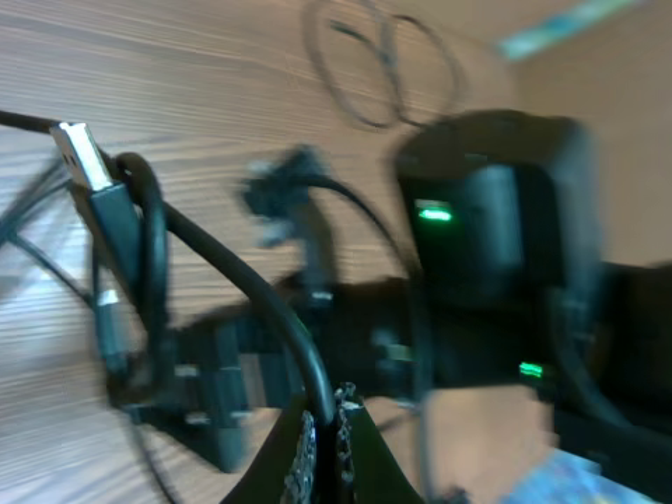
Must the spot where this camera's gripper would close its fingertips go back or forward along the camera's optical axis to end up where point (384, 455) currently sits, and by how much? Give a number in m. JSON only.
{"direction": "back", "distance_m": 0.028}

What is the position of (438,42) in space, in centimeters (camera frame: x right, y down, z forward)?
(18.1, -36.9, 80.0)

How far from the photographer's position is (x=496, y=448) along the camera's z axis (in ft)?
2.41

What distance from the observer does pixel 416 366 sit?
204mm

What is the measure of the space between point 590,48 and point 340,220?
2.133 feet

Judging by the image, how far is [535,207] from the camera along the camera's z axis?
15.5 cm

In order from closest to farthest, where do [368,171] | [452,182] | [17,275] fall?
[452,182], [17,275], [368,171]

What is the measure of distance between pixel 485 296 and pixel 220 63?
43.4 cm

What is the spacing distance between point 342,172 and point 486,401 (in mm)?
440

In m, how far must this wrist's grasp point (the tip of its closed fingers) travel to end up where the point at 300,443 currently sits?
0.03

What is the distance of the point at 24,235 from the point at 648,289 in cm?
41.3

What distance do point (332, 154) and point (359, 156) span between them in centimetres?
4.8

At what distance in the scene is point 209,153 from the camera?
0.47 metres

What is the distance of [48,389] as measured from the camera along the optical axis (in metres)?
0.35

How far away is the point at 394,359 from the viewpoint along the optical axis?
20.5cm

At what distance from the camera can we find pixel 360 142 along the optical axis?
2.064ft

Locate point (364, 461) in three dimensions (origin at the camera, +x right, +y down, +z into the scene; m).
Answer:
(0.004, 0.030, 0.065)

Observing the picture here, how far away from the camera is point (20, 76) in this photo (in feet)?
1.22

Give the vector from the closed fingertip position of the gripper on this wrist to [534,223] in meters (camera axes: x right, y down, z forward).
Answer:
(0.070, -0.044, 0.063)

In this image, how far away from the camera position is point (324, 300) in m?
0.22

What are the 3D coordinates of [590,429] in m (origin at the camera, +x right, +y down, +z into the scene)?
(0.091, 0.063, 0.162)

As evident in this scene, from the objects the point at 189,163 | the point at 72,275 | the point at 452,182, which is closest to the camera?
the point at 452,182

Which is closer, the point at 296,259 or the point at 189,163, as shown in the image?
the point at 189,163

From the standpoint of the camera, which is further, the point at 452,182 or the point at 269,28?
the point at 269,28

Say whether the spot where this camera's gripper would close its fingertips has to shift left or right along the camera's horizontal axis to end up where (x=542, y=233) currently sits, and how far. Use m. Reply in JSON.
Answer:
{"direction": "right", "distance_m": 0.073}

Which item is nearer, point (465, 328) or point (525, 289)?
point (525, 289)

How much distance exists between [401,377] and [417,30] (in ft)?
2.33
